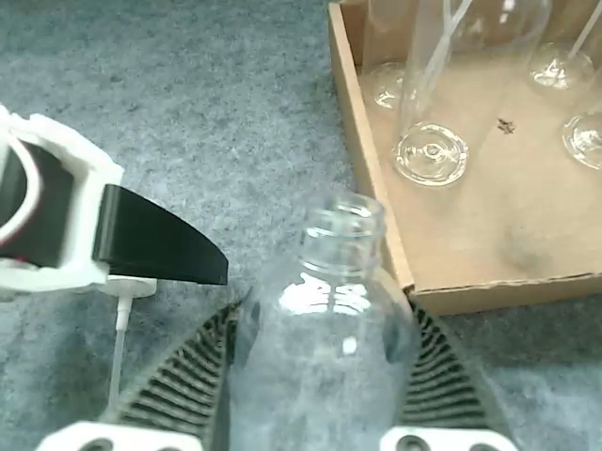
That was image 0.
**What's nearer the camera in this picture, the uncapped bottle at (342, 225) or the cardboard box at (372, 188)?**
the uncapped bottle

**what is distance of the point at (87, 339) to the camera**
18.0 cm

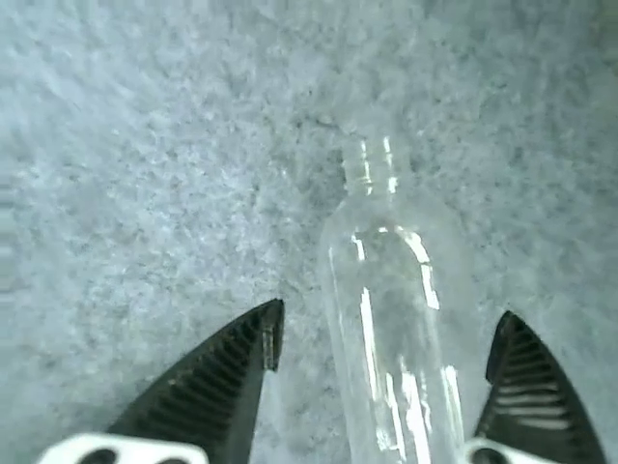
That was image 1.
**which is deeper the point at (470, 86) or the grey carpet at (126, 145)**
the point at (470, 86)

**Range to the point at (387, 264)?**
14.7 cm

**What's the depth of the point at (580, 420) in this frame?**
8.1 cm

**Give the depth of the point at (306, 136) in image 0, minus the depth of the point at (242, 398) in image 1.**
13.0 cm

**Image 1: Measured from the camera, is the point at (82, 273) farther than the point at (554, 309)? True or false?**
false

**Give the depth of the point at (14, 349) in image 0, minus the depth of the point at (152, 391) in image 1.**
9.1 cm

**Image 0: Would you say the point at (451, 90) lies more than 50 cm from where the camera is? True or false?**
false

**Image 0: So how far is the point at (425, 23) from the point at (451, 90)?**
9.5 cm

